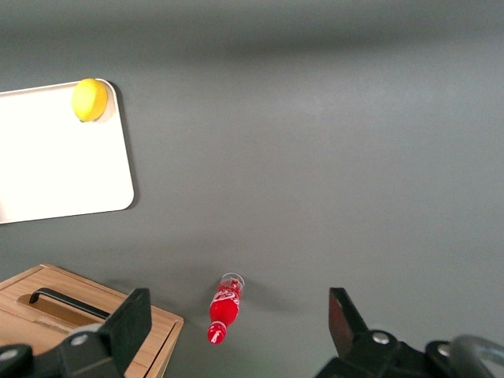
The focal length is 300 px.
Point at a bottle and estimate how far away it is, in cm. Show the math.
Position in the image: (224, 306)
Edge pixels: (211, 304), (237, 313)
Apparent size = √((237 - 211)² + (313 - 304)²) = 28 px
Actual size ≈ 5.0 cm
Depth = focal length × actual size / apparent size = 300 × 5.0 / 28 = 53.6 cm
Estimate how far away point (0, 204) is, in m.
0.64
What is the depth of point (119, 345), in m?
0.11
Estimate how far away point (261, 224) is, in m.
0.63
